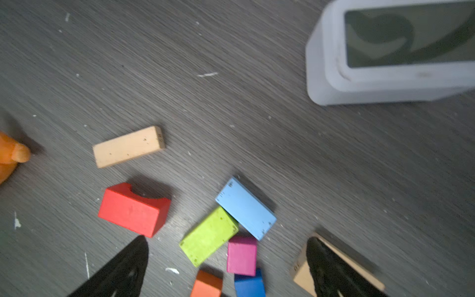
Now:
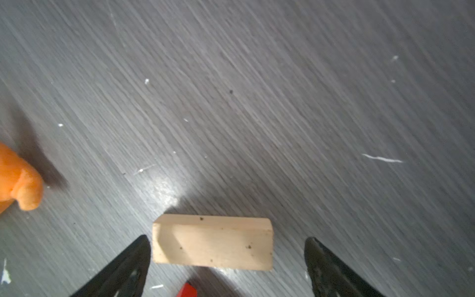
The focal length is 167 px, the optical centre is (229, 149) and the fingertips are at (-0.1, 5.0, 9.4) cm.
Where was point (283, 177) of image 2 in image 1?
[161, 101]
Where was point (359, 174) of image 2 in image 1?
[199, 87]
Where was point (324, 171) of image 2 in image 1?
[181, 91]
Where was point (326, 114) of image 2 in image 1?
[172, 61]
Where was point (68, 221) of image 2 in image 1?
[49, 171]
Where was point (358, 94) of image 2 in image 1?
[185, 46]
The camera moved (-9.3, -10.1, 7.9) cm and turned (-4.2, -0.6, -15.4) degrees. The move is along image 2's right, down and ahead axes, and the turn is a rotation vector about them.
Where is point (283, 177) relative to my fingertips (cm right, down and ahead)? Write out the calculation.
Same point in image 1: (161, 101)
Lens distortion: small
Corrected for the turn = (161, 101) rotated by (4.2, 0.6, 15.4) degrees = (178, 71)
Shift in y = 71 - 177 = -106 px
Pixels from centre = 71 - 149 = -78 px
Depth = (focal length × move down - pixels from centre × move ahead) / shift = (167 × (-10.1) - (-78) × 7.9) / (-106) = (-1686.7 - (-616.2)) / (-106) = -1070.5 / (-106) = 10.1 cm
Right of the camera = (x - centre x) × depth / focal length = (283 - 229) × 10.1 / 167 = 3.3 cm
Down from the camera = (y - centre y) × depth / focal length = (177 - 149) × 10.1 / 167 = 1.7 cm
Offset = (right, down, depth) - fingertips = (3.3, 1.7, 10.1) - (-0.1, 5.0, 9.4) = (3.4, -3.3, 0.7) cm
Between the fingers? no
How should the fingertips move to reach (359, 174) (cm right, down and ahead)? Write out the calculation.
Same point in image 1: (199, 87)
Lens distortion: small
Corrected for the turn = (199, 87) rotated by (4.2, 0.6, 15.4) degrees = (220, 67)
Shift in x = 220 - 359 = -139 px
Pixels from centre = 220 - 229 = -9 px
Depth = (focal length × move right - pixels from centre × move ahead) / shift = (167 × (-9.3) - (-9) × 7.9) / (-139) = (-1553.1 - (-71.1)) / (-139) = -1482 / (-139) = 10.7 cm
Right of the camera = (x - centre x) × depth / focal length = (359 - 229) × 10.7 / 167 = 8.3 cm
Down from the camera = (y - centre y) × depth / focal length = (174 - 149) × 10.7 / 167 = 1.6 cm
Offset = (right, down, depth) - fingertips = (8.3, 1.6, 10.7) - (-0.1, 5.0, 9.4) = (8.4, -3.4, 1.3) cm
Between the fingers? no
